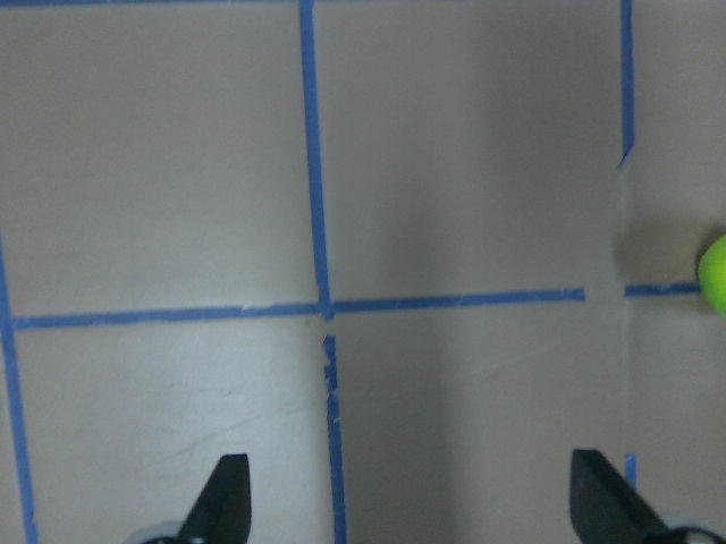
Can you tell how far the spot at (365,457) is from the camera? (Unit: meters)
0.418

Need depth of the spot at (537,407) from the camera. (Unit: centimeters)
42.2

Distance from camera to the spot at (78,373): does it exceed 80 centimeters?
Nope

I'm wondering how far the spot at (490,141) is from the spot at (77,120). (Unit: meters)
0.307

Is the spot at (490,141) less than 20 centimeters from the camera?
Nope

